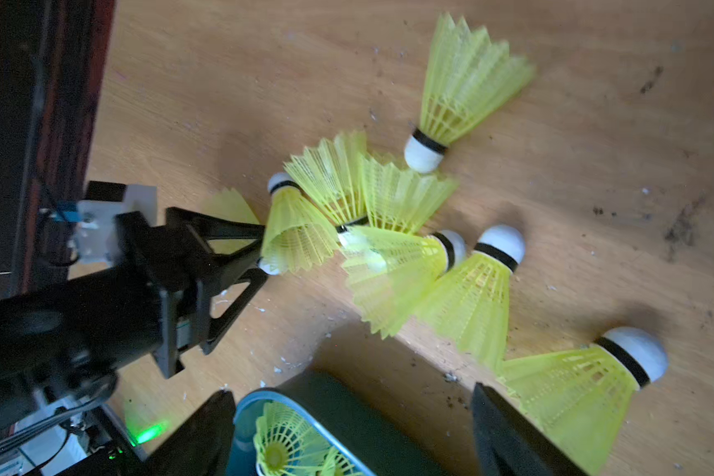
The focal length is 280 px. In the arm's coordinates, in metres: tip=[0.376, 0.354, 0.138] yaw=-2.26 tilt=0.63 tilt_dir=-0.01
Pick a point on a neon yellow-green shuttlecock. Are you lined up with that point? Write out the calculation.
Neon yellow-green shuttlecock: at (326, 171)
Where the gripper would land if it went straight down: (414, 320)
Offset right in the image ≈ -0.052 m
Offset up in the image ≈ 0.101 m
Image right, in the arm's axes = (cos(yaw), sin(yaw)) = (cos(-2.26), sin(-2.26)) = (-0.636, -0.772)
Image up, in the arm's axes = (-sin(yaw), cos(yaw)) = (0.772, -0.636)
Move = offset right × image right + offset up × image up = -0.052 × (-0.636, -0.772) + 0.101 × (0.772, -0.636) = (0.111, -0.024) m
Goal = tip + move = (0.376, 0.354) + (0.111, -0.024) = (0.487, 0.330) m
Length of the move = √(0.111² + (-0.024)²) = 0.114 m
Lined up (within 0.02 m)? 0.114 ≥ 0.02, so no
